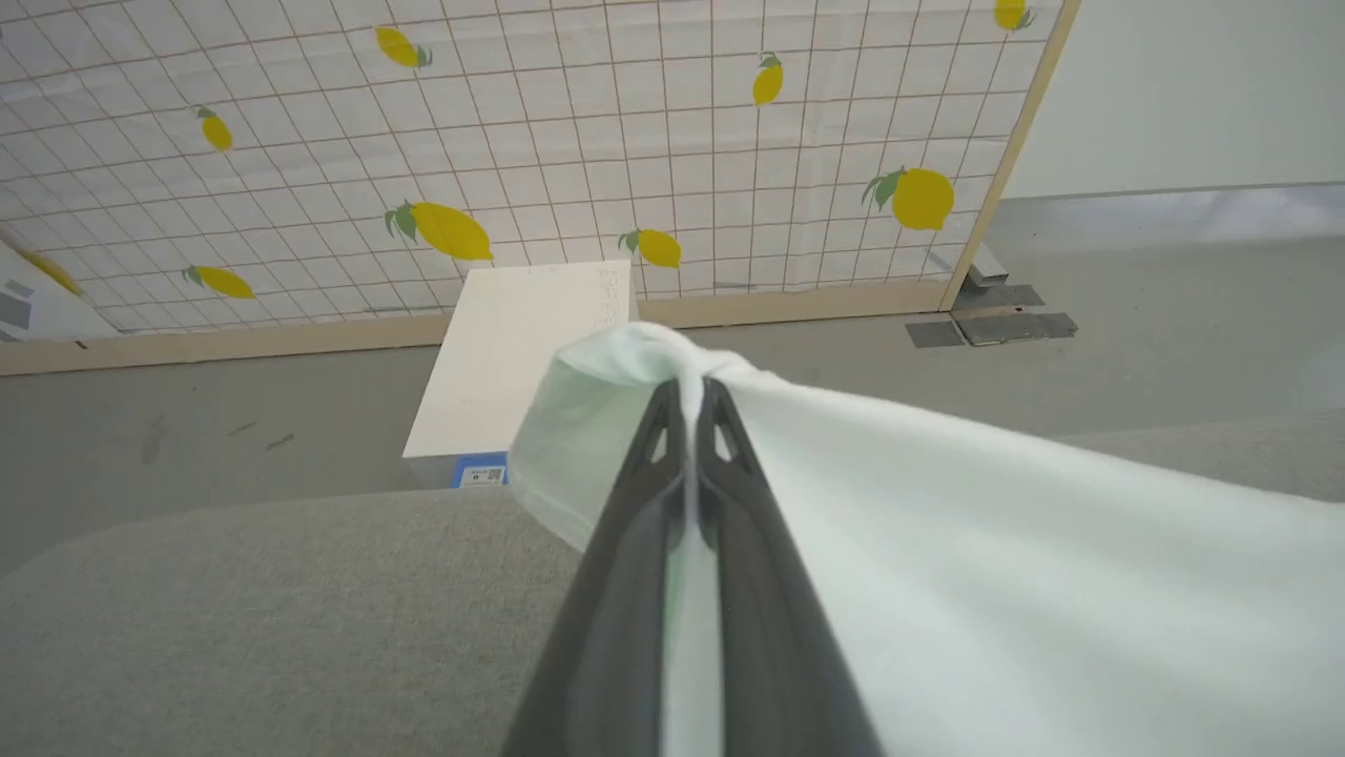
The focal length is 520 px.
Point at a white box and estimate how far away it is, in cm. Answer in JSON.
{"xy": [530, 308], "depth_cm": 61.3}
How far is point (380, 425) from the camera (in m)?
0.683
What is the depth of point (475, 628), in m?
0.188
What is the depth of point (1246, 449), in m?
0.239
